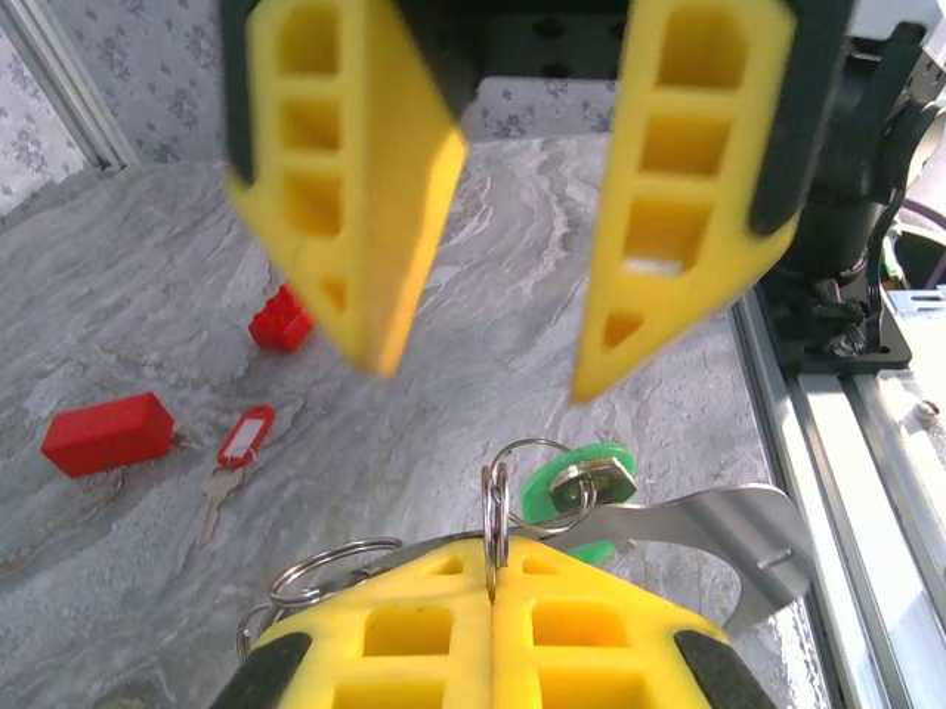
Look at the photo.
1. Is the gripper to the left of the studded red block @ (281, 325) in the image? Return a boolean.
false
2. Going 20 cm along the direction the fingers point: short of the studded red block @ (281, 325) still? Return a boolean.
true
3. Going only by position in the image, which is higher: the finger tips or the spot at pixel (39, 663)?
the finger tips
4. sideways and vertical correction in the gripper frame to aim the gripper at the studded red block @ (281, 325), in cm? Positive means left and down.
+14.1, +8.1
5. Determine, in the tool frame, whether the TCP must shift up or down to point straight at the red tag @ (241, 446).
down
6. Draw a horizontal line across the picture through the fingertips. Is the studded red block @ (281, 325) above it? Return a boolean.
true
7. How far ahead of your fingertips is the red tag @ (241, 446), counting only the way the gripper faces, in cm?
21.9
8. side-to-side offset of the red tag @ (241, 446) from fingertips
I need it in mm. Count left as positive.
+147
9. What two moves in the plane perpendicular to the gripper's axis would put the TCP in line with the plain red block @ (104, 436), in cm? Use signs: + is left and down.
+22.2, +11.4
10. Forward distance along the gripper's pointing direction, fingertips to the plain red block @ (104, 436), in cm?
20.9
